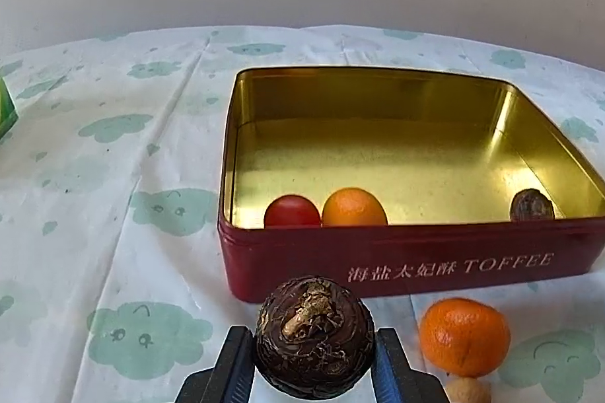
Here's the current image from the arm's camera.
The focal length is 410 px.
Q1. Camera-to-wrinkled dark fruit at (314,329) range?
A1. roughly 10.8 cm

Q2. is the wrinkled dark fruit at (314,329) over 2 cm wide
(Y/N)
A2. Y

